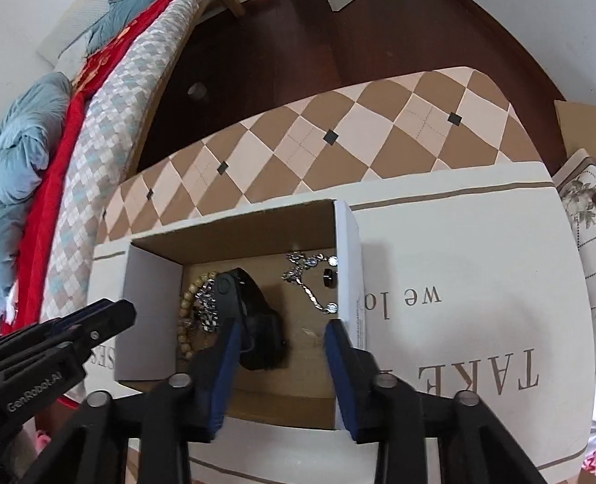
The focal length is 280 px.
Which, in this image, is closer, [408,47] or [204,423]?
[204,423]

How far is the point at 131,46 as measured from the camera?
0.640m

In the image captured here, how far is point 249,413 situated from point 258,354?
0.046 metres

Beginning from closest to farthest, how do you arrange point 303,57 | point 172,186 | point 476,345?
point 476,345
point 172,186
point 303,57

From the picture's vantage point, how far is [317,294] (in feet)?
0.685

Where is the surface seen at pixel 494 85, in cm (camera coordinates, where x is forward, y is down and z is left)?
(20.8, -16.5, -20.7)

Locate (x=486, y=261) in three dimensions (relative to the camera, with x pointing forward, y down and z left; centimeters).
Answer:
(17.1, 1.2, -13.7)

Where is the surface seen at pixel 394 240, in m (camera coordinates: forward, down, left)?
(0.202, -0.002, -0.072)

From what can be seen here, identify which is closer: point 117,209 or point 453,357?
point 453,357

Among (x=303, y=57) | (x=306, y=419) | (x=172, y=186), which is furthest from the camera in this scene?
(x=303, y=57)

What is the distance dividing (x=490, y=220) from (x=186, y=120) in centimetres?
129.5

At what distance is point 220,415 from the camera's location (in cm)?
7.1

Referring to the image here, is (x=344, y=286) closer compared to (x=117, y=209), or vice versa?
(x=344, y=286)

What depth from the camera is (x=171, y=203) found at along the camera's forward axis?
0.306 metres

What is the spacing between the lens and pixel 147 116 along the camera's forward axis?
0.579 m

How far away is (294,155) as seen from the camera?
0.855ft

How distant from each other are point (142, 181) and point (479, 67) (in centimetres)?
108.2

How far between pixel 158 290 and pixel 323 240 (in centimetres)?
15.3

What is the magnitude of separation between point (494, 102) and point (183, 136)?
119.2 centimetres

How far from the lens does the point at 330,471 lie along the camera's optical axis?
0.158 m

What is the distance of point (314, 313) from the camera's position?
20.5 cm

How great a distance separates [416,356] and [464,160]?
159 millimetres

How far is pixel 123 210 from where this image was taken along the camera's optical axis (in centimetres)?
34.9
